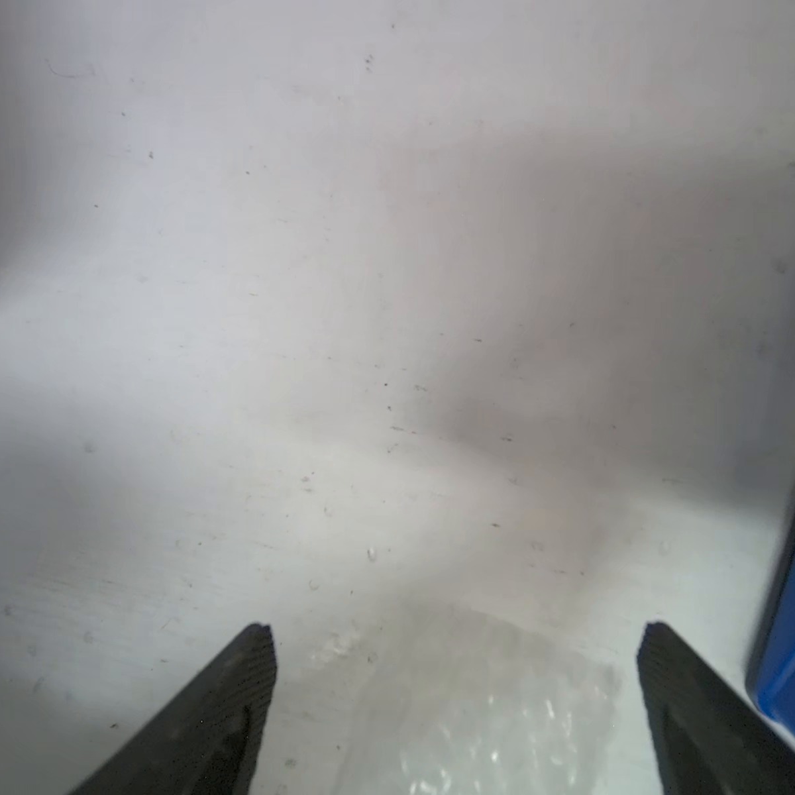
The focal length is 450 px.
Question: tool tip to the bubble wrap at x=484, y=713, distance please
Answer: 76 millimeters

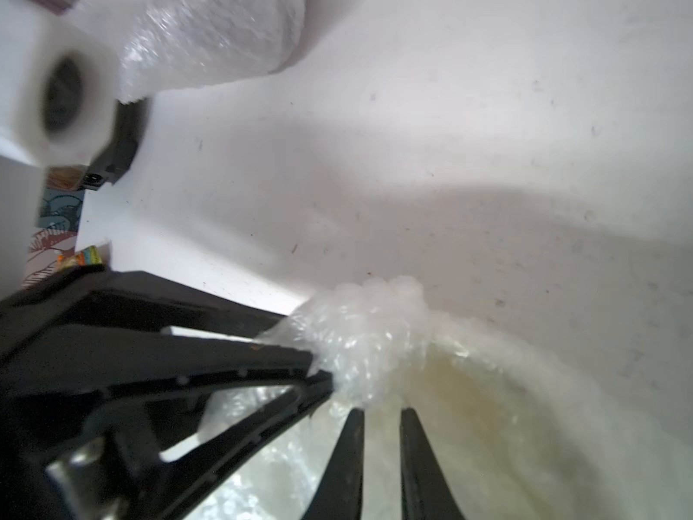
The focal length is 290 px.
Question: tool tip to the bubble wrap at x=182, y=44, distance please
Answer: 215 millimeters

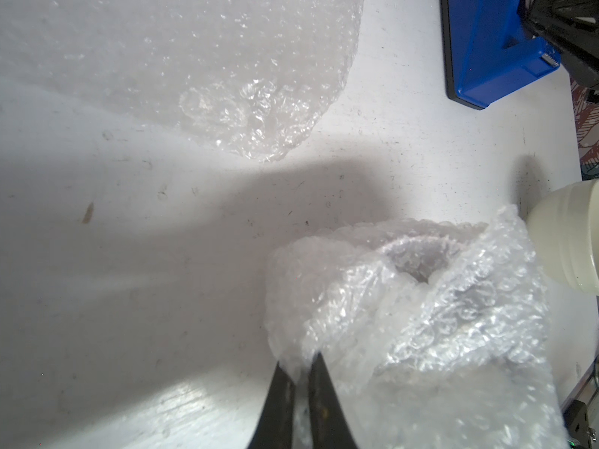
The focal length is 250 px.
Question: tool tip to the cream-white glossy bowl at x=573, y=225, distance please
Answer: 312 millimeters

